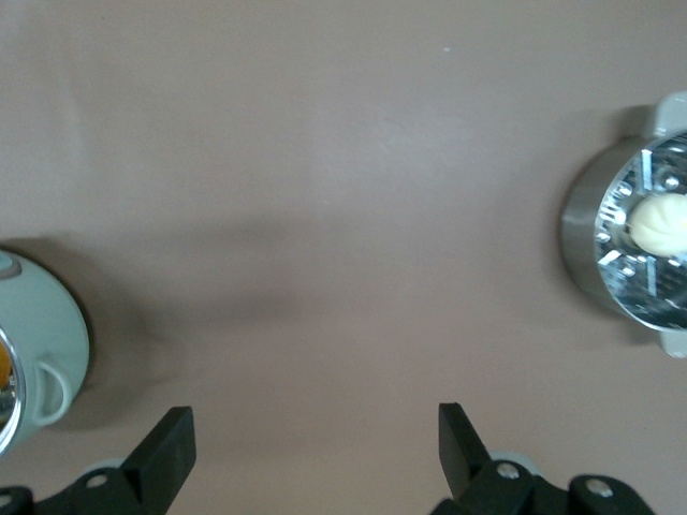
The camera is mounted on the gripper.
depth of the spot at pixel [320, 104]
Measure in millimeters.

505 mm

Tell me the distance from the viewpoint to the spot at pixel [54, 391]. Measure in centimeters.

45.6 cm

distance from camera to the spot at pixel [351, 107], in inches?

19.9 in

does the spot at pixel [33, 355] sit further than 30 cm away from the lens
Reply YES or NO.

YES

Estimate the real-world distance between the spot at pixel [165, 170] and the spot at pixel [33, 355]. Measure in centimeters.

25.1 cm

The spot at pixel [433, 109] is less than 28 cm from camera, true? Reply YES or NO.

NO

